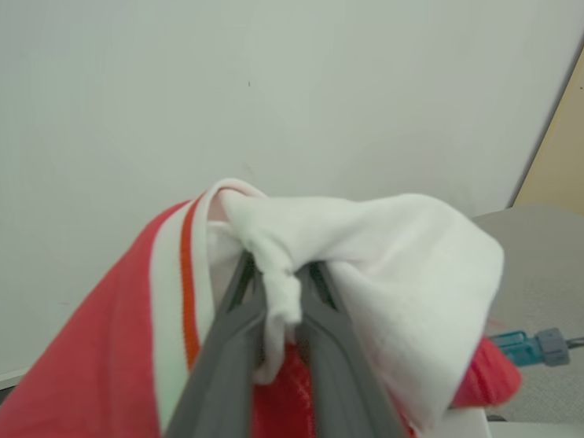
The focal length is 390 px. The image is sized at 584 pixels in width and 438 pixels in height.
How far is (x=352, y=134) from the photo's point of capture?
0.921 meters

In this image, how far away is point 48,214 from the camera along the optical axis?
576 mm

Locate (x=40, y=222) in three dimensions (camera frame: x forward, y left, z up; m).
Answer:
(0.573, 0.391, -0.005)

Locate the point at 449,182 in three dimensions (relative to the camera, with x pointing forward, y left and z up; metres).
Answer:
(1.282, -0.519, 0.122)

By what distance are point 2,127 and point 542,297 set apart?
892 mm

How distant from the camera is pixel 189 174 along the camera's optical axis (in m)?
0.701

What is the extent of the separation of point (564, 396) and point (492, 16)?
3.233 ft

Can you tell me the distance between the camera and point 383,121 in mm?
968

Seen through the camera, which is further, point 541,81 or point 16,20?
point 541,81

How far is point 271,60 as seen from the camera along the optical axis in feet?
2.344

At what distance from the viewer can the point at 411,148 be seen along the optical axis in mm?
1087

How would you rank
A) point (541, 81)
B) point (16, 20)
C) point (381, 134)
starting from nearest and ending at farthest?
point (16, 20) → point (381, 134) → point (541, 81)

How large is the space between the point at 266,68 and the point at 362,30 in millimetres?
253

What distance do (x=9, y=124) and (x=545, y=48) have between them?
155.8cm

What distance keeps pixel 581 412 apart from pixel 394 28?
783mm

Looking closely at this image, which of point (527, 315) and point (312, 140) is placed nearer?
point (527, 315)

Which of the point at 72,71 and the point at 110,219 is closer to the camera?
the point at 72,71

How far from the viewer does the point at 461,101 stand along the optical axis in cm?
113.8

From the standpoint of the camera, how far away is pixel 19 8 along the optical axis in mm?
461

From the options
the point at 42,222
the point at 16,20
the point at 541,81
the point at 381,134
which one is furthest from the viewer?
the point at 541,81

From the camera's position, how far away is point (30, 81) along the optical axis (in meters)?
0.498

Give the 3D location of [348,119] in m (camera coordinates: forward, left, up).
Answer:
(0.895, -0.131, 0.229)

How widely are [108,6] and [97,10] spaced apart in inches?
0.62
